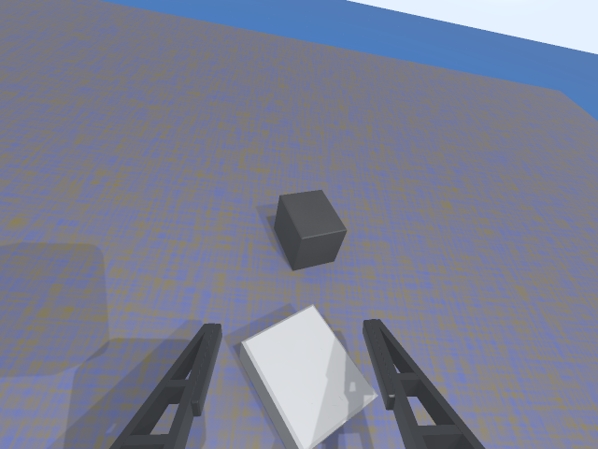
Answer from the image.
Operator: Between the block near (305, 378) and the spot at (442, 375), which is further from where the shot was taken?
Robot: The spot at (442, 375)
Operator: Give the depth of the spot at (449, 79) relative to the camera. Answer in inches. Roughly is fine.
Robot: Around 17 inches
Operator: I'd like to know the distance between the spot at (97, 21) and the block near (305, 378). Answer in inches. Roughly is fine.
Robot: Around 17 inches
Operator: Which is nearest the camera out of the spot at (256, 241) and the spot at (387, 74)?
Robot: The spot at (256, 241)
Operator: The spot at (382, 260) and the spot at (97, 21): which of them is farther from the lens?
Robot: The spot at (97, 21)
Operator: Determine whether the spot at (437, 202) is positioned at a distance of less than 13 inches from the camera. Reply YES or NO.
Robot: YES
